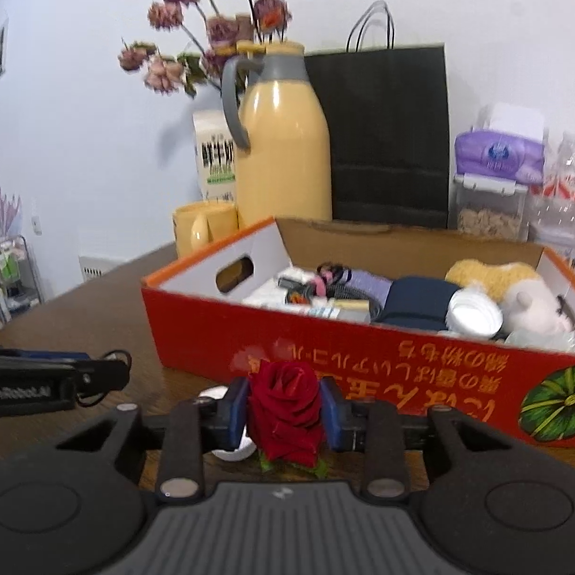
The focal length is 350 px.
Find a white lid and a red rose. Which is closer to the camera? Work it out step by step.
White lid: pixel (473, 315), depth ≈ 21.2 cm
Red rose: pixel (284, 426), depth ≈ 12.4 cm
Depths: 12.4 < 21.2
Closer to the camera: red rose
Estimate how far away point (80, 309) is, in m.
0.381
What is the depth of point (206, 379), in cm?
25.2
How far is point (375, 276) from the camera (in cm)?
39.7
